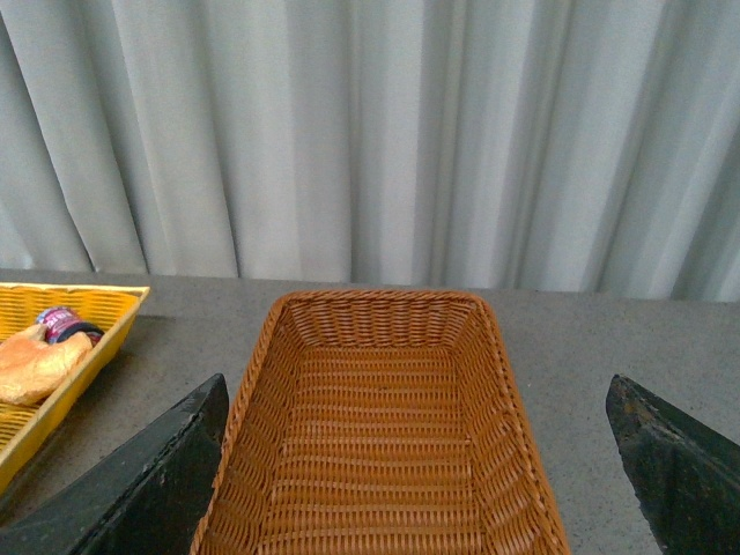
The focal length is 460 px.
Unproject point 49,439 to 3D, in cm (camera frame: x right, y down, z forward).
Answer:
(-30.8, 15.0, 43.6)

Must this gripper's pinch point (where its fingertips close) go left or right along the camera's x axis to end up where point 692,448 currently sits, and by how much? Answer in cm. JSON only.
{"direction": "right", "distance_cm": 4.5}

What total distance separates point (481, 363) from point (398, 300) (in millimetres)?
121

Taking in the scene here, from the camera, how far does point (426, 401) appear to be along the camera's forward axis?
0.462m

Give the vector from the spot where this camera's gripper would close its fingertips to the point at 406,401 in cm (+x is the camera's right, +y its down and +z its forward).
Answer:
(2.8, 9.7, 36.1)

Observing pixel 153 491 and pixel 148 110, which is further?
pixel 148 110

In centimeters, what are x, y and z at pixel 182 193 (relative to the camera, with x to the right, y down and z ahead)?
(-25.6, -12.1, 62.1)

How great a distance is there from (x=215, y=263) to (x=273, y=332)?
261 mm

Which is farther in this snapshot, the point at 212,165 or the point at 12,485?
the point at 212,165

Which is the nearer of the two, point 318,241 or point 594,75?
point 594,75

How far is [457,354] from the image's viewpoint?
0.518 meters

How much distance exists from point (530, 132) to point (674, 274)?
0.298 meters

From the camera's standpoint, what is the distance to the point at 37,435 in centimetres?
40.2

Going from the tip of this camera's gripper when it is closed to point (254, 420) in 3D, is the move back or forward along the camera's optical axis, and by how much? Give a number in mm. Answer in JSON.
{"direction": "forward", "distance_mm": 293}

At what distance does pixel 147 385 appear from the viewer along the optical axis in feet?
1.647

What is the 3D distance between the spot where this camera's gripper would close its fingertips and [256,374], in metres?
0.346

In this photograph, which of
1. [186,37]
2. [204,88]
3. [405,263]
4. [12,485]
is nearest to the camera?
[12,485]

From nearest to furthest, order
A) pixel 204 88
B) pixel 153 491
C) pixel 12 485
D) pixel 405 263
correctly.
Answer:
pixel 153 491
pixel 12 485
pixel 204 88
pixel 405 263

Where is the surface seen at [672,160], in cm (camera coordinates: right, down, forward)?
(39.1, -15.9, 59.1)

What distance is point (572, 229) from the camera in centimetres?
64.1

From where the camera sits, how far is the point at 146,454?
71 millimetres

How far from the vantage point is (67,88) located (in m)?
0.554

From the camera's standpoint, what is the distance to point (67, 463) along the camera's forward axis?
1.359ft

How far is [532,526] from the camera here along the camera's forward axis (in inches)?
12.13

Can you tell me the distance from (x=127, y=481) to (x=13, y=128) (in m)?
0.708

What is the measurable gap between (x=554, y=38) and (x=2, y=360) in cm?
69.6

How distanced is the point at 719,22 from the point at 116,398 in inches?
30.63
